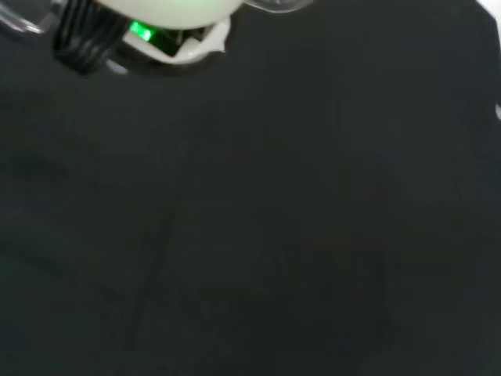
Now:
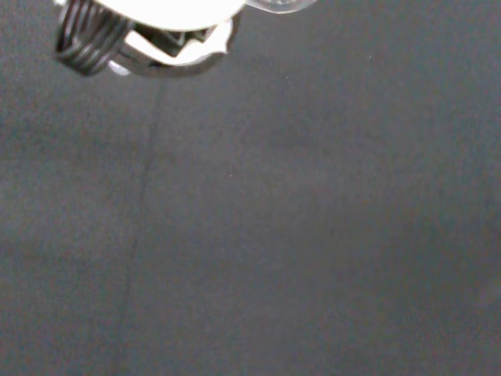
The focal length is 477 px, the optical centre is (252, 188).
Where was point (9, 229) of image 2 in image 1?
[67, 255]
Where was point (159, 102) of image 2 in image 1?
[181, 178]
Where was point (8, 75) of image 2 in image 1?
[83, 135]
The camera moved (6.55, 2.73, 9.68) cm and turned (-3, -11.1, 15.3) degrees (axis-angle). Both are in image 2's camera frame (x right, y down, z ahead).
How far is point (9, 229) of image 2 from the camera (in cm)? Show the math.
In image 1: (67, 255)
Lens distortion: small
Corrected for the turn = (67, 255) rotated by (3, 11.1, -15.3) degrees = (186, 259)
Disparity in x = 186 - 9 = 177 px
Pixels from centre = 186 - 252 = -66 px
Depth = (focal length * move right - pixels from centre * move ahead) / disparity = (477 * 6.55 - (-66) * 9.68) / 177 = (3124.35 - (-638.88)) / 177 = 3763.23 / 177 = 21.3 cm
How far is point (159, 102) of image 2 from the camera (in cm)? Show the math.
In image 1: (181, 178)
Lens distortion: small
Corrected for the turn = (181, 178) rotated by (3, 11.1, -15.3) degrees = (269, 160)
Disparity in x = 269 - 159 = 110 px
Pixels from centre = 269 - 252 = 17 px
Depth = (focal length * move right - pixels from centre * move ahead) / disparity = (477 * 6.55 - 17 * 9.68) / 110 = (3124.35 - 164.56) / 110 = 2959.79 / 110 = 26.9 cm
